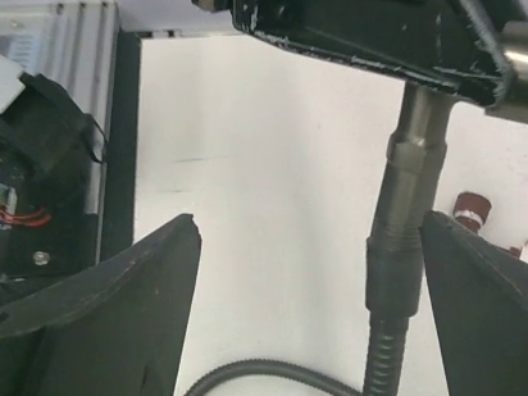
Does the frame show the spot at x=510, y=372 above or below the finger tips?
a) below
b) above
a
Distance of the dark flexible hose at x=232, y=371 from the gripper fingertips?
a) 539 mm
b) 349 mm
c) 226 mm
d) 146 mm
b
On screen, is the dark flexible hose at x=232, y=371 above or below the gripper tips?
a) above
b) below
b
